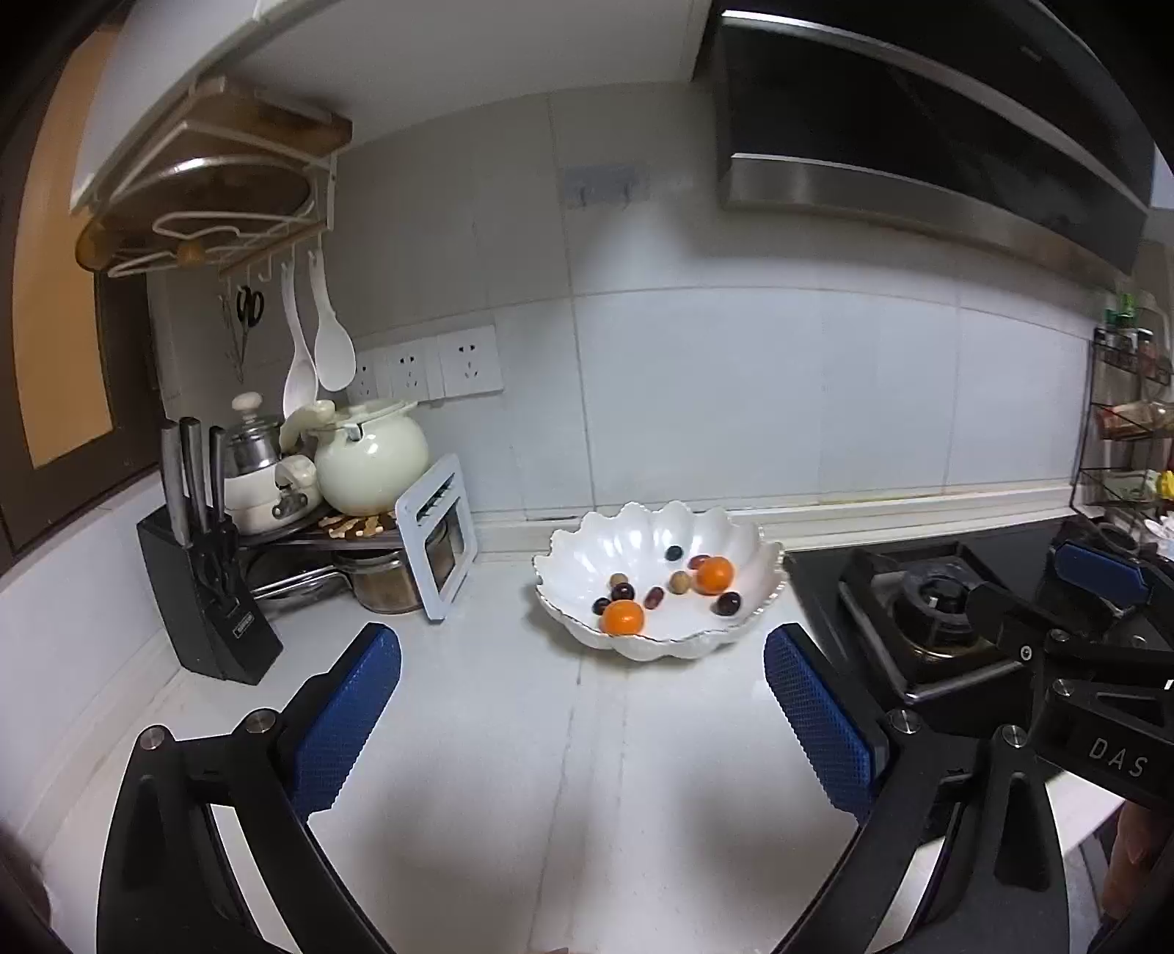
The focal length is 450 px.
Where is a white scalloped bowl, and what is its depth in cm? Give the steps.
Pixel: (749, 544)
Edges: (535, 588), (783, 573)
Size in pixels = √((783 - 535)² + (588 - 573)²) = 248 px
Physical size ≈ 27.3 cm
Depth = focal length · physical size / size in pixels = 450 · 27.3 / 248 = 49.5 cm
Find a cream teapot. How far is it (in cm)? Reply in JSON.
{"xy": [371, 463], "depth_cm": 49.5}
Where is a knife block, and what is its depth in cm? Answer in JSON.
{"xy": [203, 595], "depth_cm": 36.3}
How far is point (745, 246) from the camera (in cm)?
48.7
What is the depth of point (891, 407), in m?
0.545
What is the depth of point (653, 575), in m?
0.573
